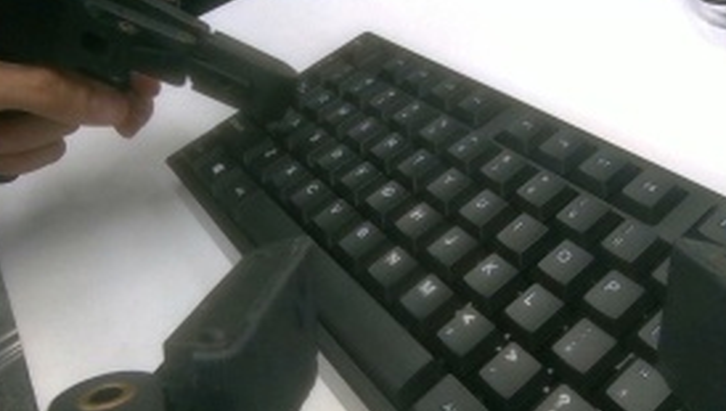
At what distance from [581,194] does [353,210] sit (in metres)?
0.08

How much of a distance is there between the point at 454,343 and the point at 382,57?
177 millimetres

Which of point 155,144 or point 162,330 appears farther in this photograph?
point 155,144

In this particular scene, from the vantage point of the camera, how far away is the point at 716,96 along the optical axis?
236 mm

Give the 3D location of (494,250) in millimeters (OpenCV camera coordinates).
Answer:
(45, 15, 190)

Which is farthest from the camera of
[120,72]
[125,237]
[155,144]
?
[155,144]

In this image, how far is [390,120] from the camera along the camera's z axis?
254 mm

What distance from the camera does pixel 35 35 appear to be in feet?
0.73

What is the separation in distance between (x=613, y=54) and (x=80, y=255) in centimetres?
27.4

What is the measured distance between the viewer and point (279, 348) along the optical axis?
0.08 m

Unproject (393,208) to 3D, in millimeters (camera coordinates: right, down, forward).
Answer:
(12, 1, 214)

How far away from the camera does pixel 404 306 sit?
18.1 centimetres

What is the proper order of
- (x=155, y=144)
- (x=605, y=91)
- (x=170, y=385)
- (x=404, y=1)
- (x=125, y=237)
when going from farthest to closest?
(x=404, y=1)
(x=155, y=144)
(x=125, y=237)
(x=605, y=91)
(x=170, y=385)

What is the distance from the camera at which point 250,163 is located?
268 millimetres

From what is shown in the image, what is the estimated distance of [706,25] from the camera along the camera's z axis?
0.901 feet

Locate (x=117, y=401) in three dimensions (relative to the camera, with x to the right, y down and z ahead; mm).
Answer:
(-27, 22, 67)

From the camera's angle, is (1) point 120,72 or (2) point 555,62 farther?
(2) point 555,62

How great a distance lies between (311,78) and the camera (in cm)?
30.4

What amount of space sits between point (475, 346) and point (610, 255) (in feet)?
0.17

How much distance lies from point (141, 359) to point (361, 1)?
273mm

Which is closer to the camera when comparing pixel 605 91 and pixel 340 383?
pixel 340 383

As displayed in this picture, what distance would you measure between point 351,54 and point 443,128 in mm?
96

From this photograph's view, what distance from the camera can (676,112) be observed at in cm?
23.6
